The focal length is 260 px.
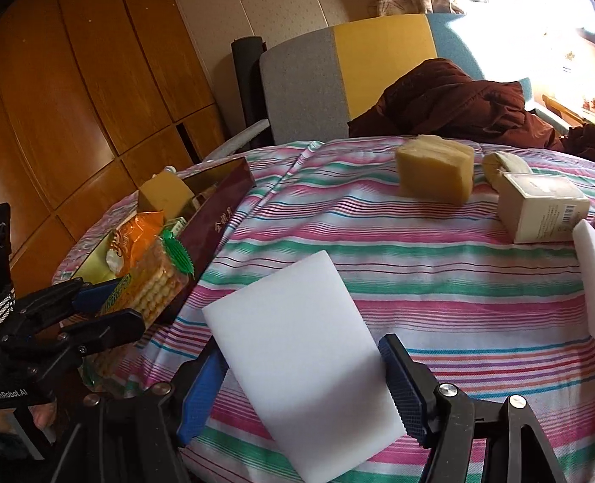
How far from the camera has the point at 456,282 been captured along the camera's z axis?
0.170 metres

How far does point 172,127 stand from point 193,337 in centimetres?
133.0

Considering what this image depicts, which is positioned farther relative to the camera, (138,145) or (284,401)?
(138,145)

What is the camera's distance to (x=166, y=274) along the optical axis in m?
0.122

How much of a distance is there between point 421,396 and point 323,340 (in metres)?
0.046

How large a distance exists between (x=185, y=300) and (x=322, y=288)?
0.571ft

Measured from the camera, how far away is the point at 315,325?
102mm

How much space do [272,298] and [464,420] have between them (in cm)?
8.5

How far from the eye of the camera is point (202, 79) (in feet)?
4.274

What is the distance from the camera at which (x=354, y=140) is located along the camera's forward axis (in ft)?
1.539

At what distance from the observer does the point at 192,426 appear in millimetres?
64

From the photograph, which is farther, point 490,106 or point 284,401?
point 490,106

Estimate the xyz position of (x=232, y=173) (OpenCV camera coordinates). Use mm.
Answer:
(-88, -94, 341)

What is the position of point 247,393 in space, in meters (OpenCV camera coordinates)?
(-0.021, 0.061, 0.091)

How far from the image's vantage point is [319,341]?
10.0 cm

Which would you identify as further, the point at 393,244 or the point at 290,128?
the point at 290,128

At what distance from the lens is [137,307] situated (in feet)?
0.386
